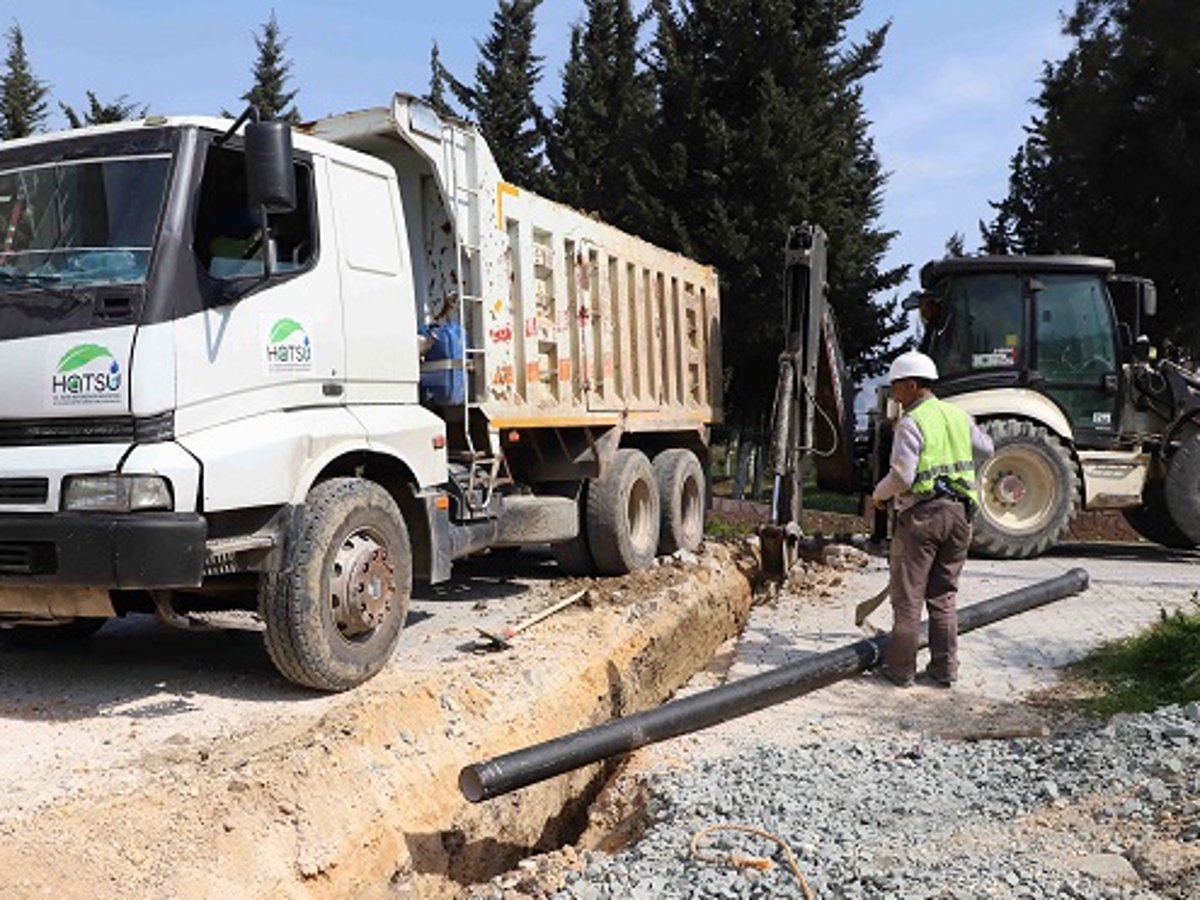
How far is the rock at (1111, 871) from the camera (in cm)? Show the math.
Edge pixels: (1075, 866), (1138, 875)
Real span ≈ 20.0 cm
Apparent span = √((1138 − 1075)² + (875 − 866)²) = 64 px
Focal length ≈ 1120 px
Distance = focal length × real span / apparent span = 1120 × 20.0 / 64 = 350.0 cm
